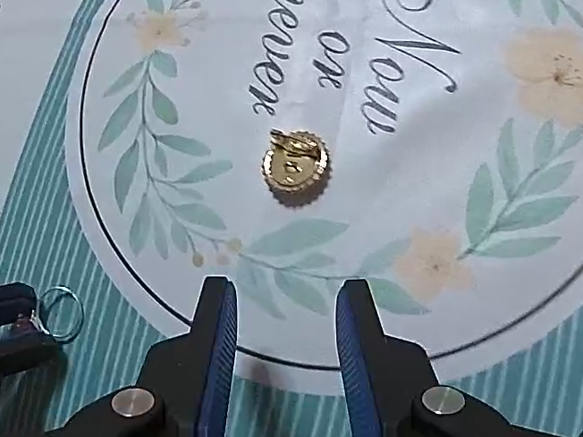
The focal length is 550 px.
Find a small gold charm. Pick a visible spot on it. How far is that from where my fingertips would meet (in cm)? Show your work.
Where the fingertips would meet: at (285, 317), depth ~ 12.9 cm
Small gold charm: at (296, 161), depth ~ 16.0 cm
Ahead = object depth - fingertip depth = 16.0 - 12.9 = 3.1 cm
Right of the fingertips ~ 0.3 cm
Down from the fingertips ~ -3.8 cm
Total distance = sqrt(ahead**2 + right**2 + down**2) = sqrt(3.1**2 + 0.3**2 + (-3.8)**2) = 4.9 cm
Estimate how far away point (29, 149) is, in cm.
19.5
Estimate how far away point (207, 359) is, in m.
0.094
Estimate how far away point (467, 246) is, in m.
0.141
